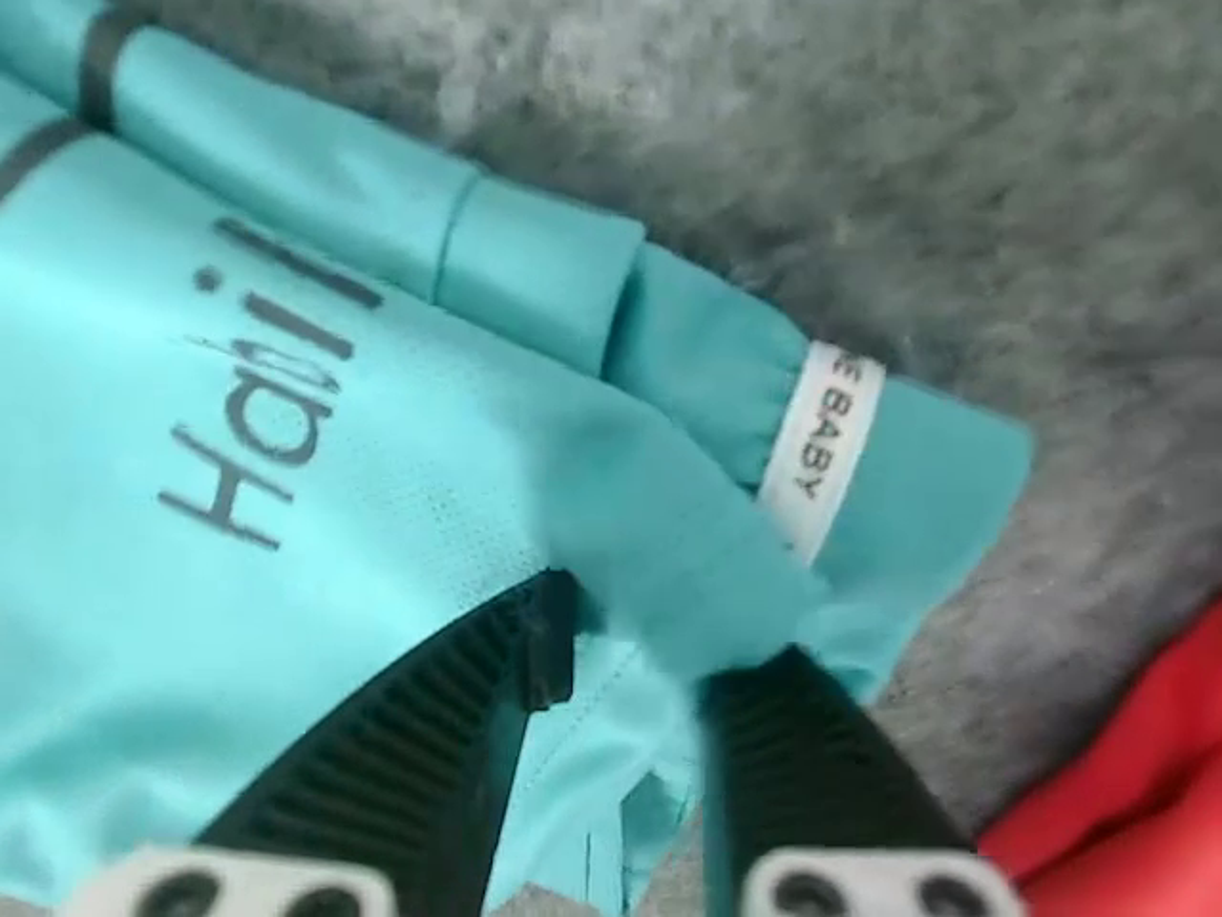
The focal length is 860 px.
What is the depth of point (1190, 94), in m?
0.103
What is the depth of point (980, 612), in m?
0.154
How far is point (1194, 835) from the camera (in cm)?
14.6
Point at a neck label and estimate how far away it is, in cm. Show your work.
Position in the image: (818, 449)
Opposite edges: (788, 537), (851, 356)
Apparent size = √((851 − 788)² + (537 − 356)²) = 192 px
True size ≈ 2.7 cm
Distance = focal length × true size / apparent size = 860 × 2.7 / 192 = 12.1 cm
